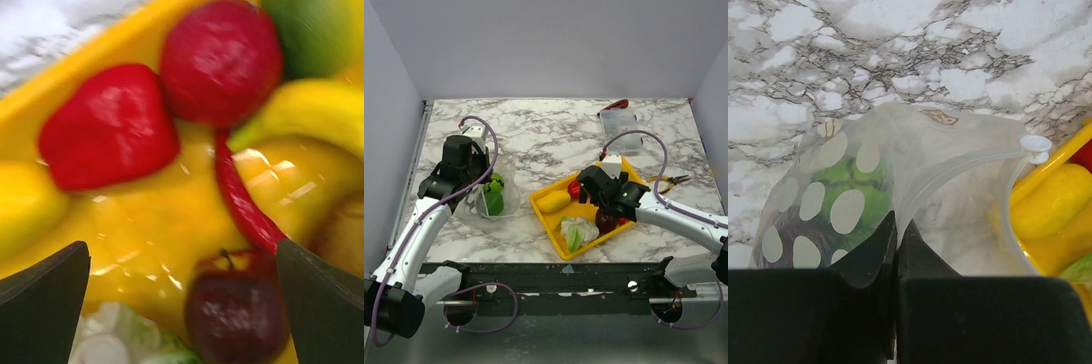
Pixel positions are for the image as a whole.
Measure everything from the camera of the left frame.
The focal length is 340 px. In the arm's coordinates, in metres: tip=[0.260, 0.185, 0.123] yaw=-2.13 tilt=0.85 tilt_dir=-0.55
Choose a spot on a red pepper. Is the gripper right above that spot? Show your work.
Red pepper: pixel (109, 125)
Going straight down, the gripper lands at: (190, 228)
Offset right in the picture ≈ -0.043 m
Offset up in the picture ≈ 0.064 m
Picture right, in the arm's axes = (cos(yaw), sin(yaw)) = (cos(-2.13), sin(-2.13)) = (-0.531, -0.848)
Picture up, in the arm's axes = (-sin(yaw), cos(yaw)) = (0.848, -0.531)
Move = offset right × picture right + offset up × picture up = -0.043 × (-0.531, -0.848) + 0.064 × (0.848, -0.531) = (0.077, 0.002) m
Target = tip + move = (0.260, 0.185) + (0.077, 0.002) = (0.337, 0.187) m
Length of the move = √(0.077² + 0.002²) = 0.077 m
Lined up (within 0.02 m)? 0.077 ≥ 0.02, so no
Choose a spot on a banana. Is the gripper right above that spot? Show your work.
Banana: pixel (358, 142)
Going straight down, the gripper lands at: (190, 228)
Offset right in the picture ≈ 0.098 m
Offset up in the picture ≈ 0.052 m
Picture right, in the arm's axes = (cos(yaw), sin(yaw)) = (cos(-2.13), sin(-2.13)) = (-0.531, -0.848)
Picture up, in the arm's axes = (-sin(yaw), cos(yaw)) = (0.848, -0.531)
Move = offset right × picture right + offset up × picture up = 0.098 × (-0.531, -0.848) + 0.052 × (0.848, -0.531) = (-0.008, -0.111) m
Target = tip + move = (0.260, 0.185) + (-0.008, -0.111) = (0.252, 0.074) m
Length of the move = √((-0.008)² + (-0.111)²) = 0.111 m
Lined up (within 0.02 m)? 0.111 ≥ 0.02, so no
